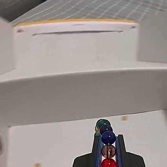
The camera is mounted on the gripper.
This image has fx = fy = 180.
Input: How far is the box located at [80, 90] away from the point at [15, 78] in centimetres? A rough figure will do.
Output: 10
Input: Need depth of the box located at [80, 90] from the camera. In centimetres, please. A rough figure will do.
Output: 27
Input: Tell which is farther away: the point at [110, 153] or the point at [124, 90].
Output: point at [124, 90]
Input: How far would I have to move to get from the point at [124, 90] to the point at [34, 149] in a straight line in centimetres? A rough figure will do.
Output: 19
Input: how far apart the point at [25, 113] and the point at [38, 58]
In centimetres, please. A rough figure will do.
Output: 20
